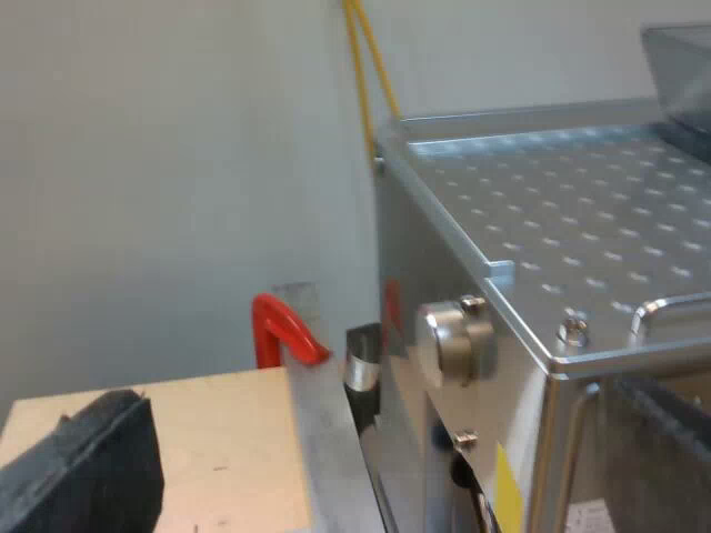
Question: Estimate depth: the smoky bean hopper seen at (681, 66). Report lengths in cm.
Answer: around 36 cm

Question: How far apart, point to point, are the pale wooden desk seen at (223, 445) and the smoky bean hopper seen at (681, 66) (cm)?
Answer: around 49 cm

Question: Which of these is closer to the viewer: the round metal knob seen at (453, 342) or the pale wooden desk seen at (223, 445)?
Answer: the round metal knob

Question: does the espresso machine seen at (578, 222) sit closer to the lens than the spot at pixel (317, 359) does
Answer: yes

